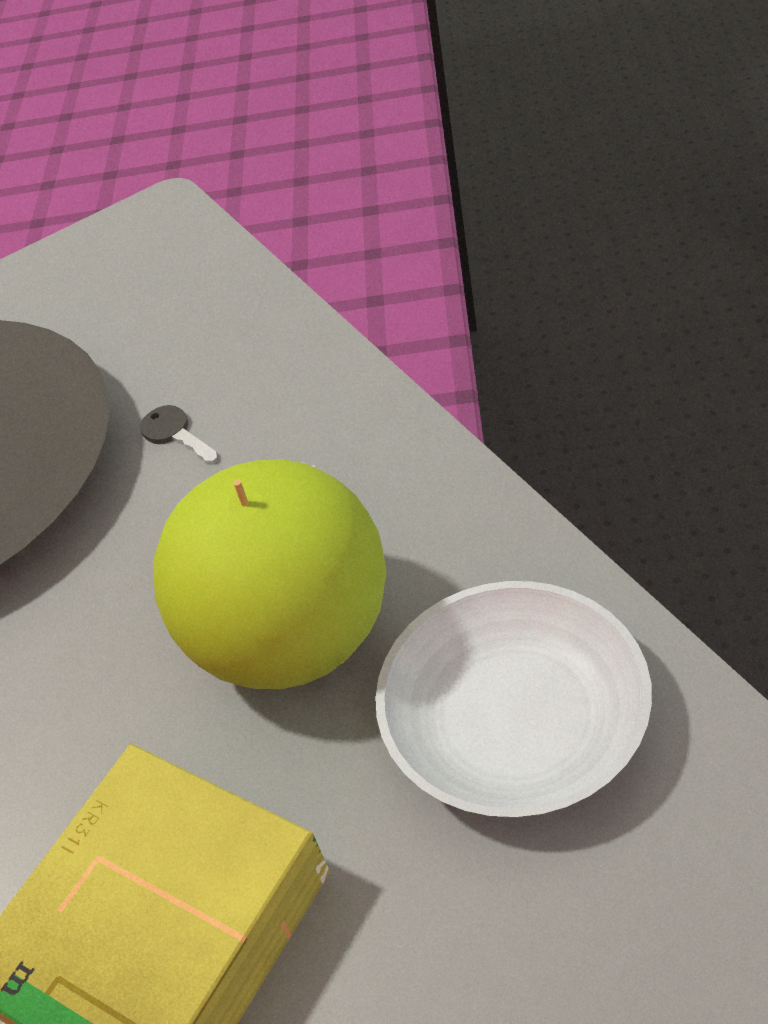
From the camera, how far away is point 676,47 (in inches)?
96.10

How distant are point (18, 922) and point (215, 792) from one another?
0.07 meters

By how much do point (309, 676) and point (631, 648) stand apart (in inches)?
4.22

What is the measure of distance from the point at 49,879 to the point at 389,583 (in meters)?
0.16

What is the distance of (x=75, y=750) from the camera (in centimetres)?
42.4

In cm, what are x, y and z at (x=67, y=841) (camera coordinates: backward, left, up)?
(-36.7, 9.7, -10.1)

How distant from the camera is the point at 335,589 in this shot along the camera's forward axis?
1.258ft

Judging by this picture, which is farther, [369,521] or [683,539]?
[683,539]

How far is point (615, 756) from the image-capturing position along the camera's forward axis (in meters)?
0.37

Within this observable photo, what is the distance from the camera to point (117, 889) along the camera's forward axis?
0.35 metres

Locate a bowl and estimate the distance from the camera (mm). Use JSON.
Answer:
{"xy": [513, 698], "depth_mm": 405}

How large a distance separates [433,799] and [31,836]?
13.7cm

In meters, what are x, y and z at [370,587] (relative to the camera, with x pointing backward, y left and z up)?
(-0.396, 0.004, -0.025)

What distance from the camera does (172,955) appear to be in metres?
0.34

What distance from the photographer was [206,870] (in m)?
0.35

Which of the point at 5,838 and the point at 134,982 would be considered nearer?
the point at 134,982

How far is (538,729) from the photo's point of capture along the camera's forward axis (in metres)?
0.40

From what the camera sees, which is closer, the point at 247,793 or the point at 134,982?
the point at 134,982
